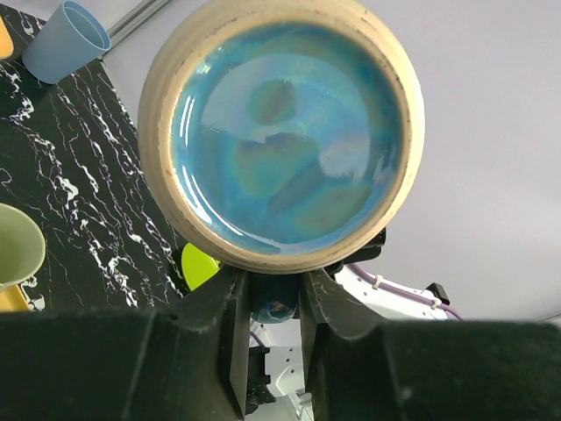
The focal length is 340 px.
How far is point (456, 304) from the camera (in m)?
0.758
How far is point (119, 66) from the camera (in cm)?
83.9
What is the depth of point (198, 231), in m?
0.105
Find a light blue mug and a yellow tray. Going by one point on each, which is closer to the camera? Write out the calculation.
Light blue mug: at (73, 39), depth ~ 53.7 cm
Yellow tray: at (12, 300), depth ~ 39.5 cm
Depths: 39.5 < 53.7
Closer: yellow tray
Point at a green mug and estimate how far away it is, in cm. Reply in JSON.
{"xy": [22, 240], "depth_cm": 36.7}
